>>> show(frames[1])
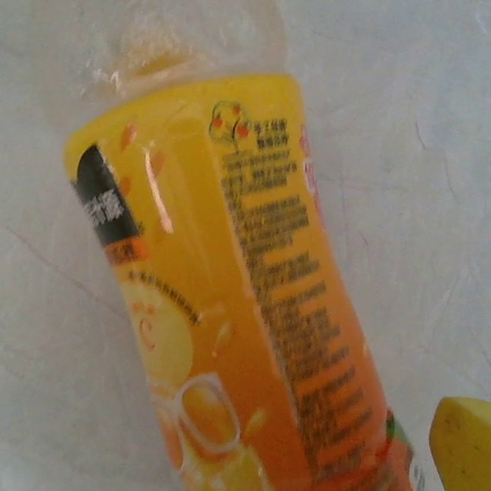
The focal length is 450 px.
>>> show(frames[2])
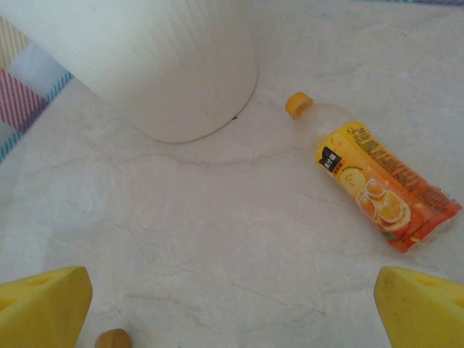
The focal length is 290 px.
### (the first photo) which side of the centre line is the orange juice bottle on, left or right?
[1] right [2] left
[2]

